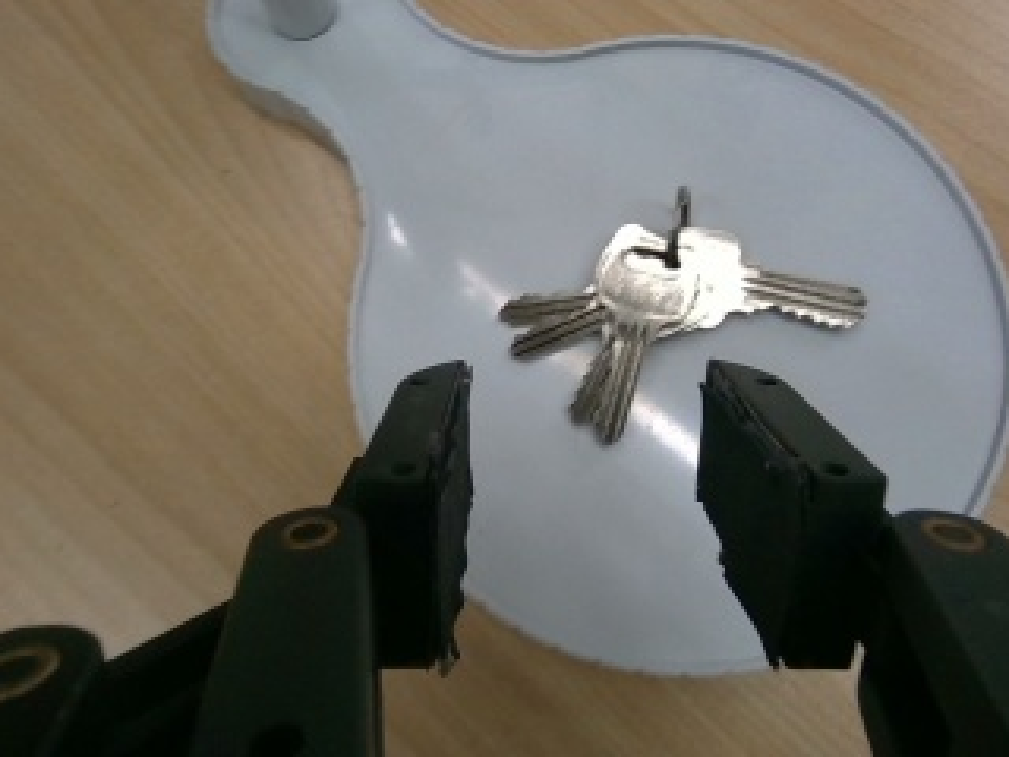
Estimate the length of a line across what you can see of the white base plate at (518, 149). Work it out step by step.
Actual size ≈ 16.5 cm
Edges: (355, 384), (938, 159)
Size in pixels = sqrt((938 - 355)^2 + (384 - 159)^2) = 625 px
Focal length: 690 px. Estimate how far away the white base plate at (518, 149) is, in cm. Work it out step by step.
Distance from the camera = focal length * actual size / size in pixels = 690 * 16.5 / 625 = 18.2 cm
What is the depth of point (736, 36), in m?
0.206
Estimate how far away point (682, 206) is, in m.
0.183
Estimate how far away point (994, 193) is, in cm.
19.1
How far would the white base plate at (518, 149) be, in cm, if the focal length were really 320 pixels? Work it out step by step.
Distance from the camera = focal length * actual size / size in pixels = 320 * 16.5 / 625 = 8.4 cm
